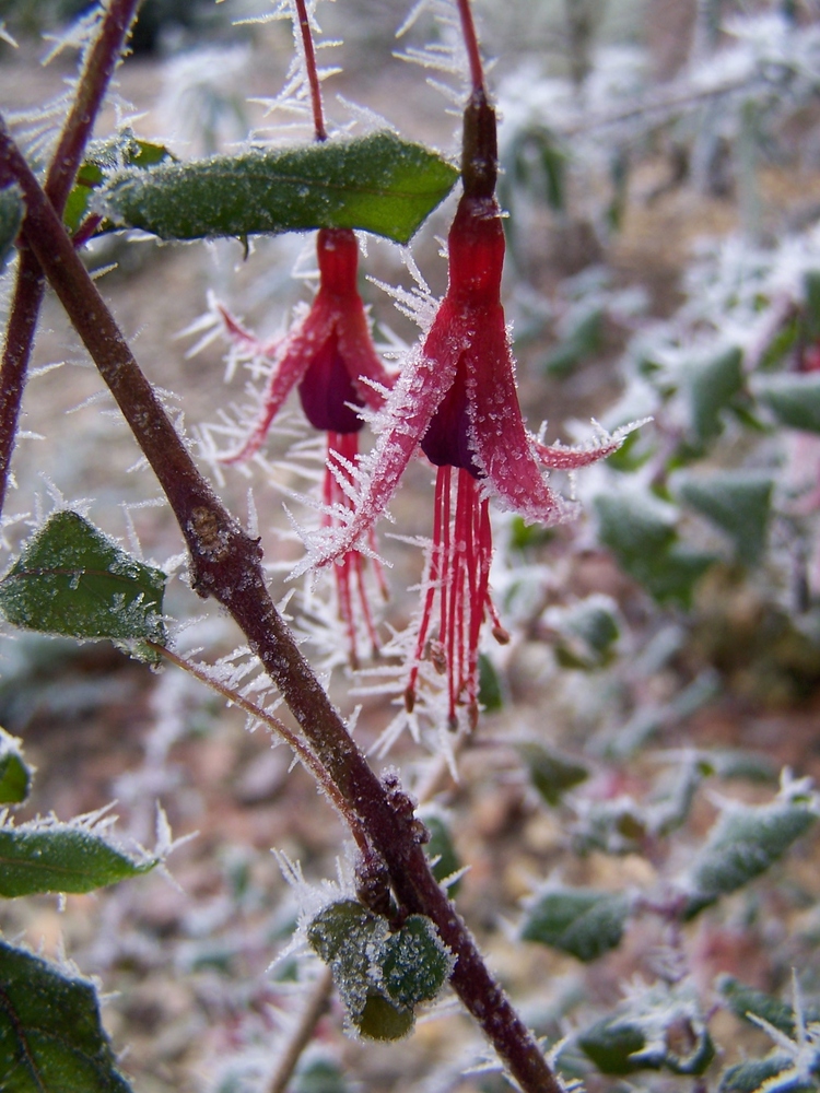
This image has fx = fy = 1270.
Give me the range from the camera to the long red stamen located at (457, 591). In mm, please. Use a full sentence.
The distance between the lens and the long red stamen located at (457, 591) is 106 millimetres.
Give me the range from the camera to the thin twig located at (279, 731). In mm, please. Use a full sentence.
The distance between the lens and the thin twig located at (279, 731) is 95 millimetres.
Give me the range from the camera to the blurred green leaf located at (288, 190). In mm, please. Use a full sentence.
The distance between the lens and the blurred green leaf located at (288, 190) is 92 millimetres.
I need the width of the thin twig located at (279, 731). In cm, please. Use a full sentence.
To grasp the thin twig located at (279, 731), the gripper must open about 0.1 centimetres.
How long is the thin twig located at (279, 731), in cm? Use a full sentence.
The span of the thin twig located at (279, 731) along its longest direction is 2.3 centimetres.
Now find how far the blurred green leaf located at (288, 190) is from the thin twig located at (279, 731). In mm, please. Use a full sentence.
As the crow flies, the thin twig located at (279, 731) to the blurred green leaf located at (288, 190) is 40 millimetres.
